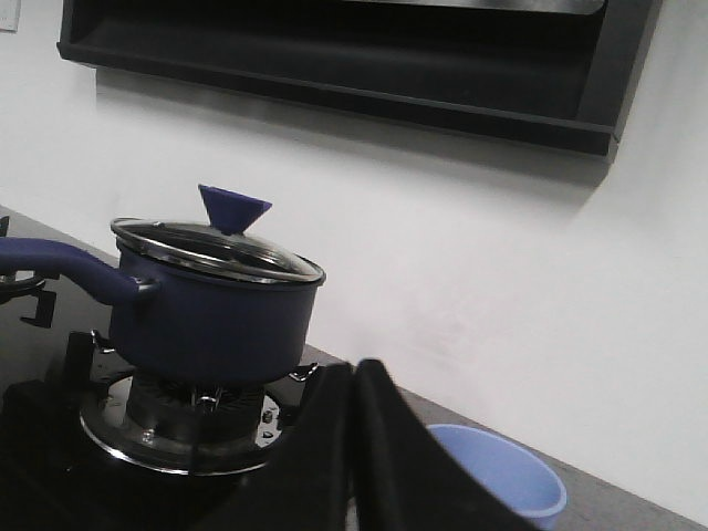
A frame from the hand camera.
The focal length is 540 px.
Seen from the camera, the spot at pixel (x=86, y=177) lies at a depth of 1010 mm.
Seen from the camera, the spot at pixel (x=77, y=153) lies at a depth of 1022 mm.
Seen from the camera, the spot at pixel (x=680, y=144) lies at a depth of 512 mm.
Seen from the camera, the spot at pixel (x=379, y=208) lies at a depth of 680 mm.
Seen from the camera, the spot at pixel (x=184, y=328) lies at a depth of 389 mm.
